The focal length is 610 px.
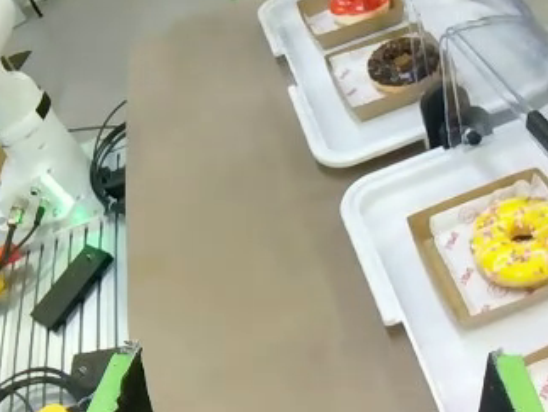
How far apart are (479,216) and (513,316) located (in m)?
0.11

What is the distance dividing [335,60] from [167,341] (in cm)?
43.6

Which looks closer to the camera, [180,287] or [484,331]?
[484,331]

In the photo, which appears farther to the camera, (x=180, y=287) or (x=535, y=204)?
(x=180, y=287)

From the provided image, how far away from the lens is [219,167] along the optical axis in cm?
77.6

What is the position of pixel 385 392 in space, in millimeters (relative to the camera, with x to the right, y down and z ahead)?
(94, 158, 501)

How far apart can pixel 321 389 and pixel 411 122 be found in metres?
0.32

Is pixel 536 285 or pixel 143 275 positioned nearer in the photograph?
pixel 536 285

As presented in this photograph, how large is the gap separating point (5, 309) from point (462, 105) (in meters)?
0.76

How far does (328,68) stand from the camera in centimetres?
80.7

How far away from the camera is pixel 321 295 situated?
59.1 cm

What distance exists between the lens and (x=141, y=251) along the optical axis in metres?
0.71

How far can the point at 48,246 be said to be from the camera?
3.297 feet

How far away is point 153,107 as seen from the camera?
0.93m

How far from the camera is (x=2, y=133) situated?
3.067 feet

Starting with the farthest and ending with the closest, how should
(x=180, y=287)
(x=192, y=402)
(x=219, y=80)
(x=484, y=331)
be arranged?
1. (x=219, y=80)
2. (x=180, y=287)
3. (x=192, y=402)
4. (x=484, y=331)

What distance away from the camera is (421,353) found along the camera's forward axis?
19.29 inches

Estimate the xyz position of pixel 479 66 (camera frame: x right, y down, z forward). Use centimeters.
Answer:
(16.7, -11.3, 47.4)

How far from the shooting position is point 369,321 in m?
0.56

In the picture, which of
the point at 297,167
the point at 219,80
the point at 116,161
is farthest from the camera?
the point at 116,161

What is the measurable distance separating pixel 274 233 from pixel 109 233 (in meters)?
0.41

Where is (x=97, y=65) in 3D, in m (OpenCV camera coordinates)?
(-0.915, -0.725, 3.049)

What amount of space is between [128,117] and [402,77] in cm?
43.2
